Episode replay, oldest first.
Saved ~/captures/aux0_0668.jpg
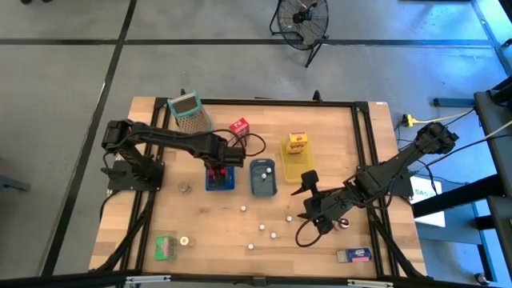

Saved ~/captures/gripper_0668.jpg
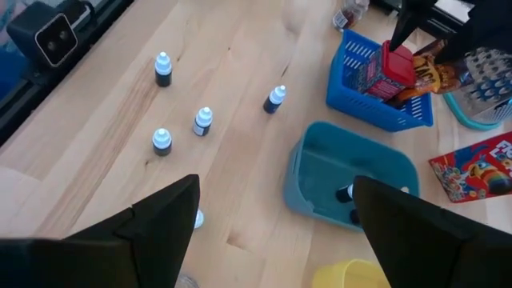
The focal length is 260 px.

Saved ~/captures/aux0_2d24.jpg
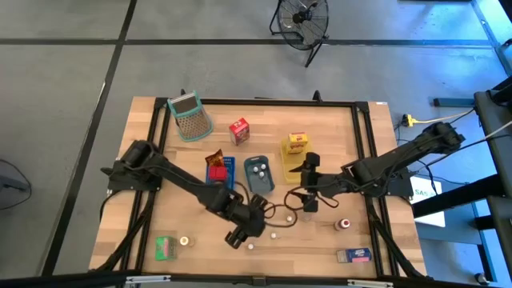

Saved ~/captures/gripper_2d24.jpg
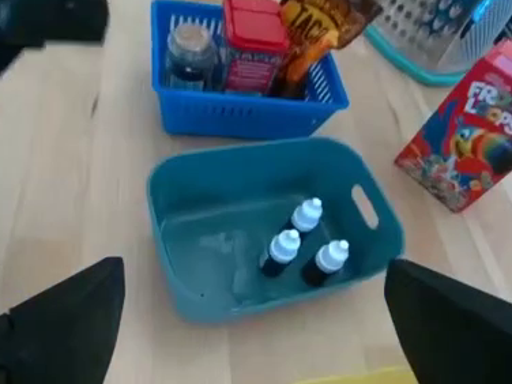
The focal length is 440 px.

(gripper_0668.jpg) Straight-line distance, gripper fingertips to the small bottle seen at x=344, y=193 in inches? Measured at the fingertips, my distance to the small bottle seen at x=344, y=193 is 9.3 inches.
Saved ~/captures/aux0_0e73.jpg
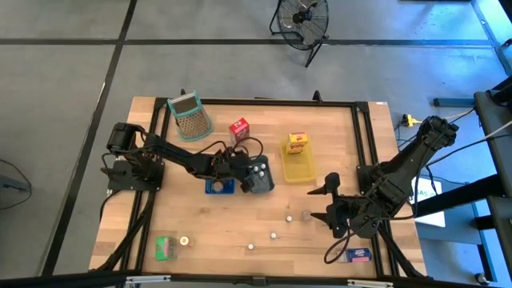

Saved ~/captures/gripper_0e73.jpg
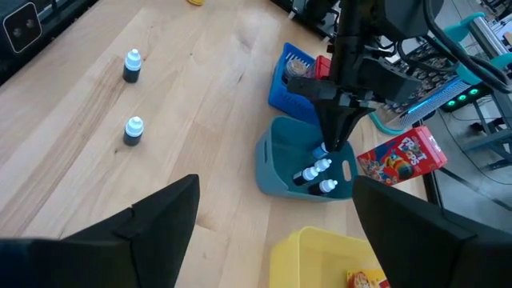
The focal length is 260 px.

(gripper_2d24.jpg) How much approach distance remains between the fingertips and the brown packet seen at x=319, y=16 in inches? Along the tool axis, the brown packet seen at x=319, y=16 sits beyond the tool tip by 11.1 inches.
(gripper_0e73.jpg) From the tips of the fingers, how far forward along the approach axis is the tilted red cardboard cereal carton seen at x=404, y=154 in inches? The forward offset of the tilted red cardboard cereal carton seen at x=404, y=154 from the gripper's fingertips along the tool axis is 11.9 inches.
